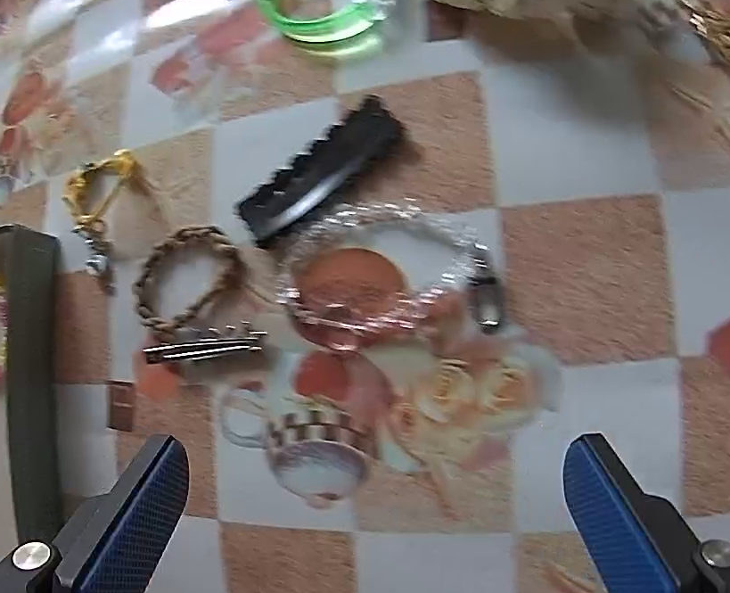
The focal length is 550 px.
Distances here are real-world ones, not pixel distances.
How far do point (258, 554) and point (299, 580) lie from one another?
0.076 feet

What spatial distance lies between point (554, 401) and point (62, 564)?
17.7 cm

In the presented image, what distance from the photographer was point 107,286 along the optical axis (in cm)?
27.6

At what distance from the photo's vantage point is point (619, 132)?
0.201 meters

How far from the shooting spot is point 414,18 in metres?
0.236

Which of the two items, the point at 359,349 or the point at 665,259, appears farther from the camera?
the point at 359,349

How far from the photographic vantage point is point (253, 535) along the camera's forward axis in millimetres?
231

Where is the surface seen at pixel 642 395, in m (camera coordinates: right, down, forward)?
(0.105, 0.038, 0.188)

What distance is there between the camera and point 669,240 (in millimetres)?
190

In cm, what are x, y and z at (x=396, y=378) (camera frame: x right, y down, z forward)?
(1.3, 3.3, 22.0)

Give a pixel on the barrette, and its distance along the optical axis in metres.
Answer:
(202,351), 0.243 metres

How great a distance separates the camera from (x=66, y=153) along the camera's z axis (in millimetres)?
303

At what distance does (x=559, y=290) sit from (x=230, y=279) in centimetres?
14.5

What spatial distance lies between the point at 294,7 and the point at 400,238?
142mm

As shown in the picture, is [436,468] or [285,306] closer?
[436,468]

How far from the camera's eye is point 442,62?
9.00 inches

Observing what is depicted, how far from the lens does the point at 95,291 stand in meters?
0.279

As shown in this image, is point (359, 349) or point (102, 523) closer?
point (102, 523)
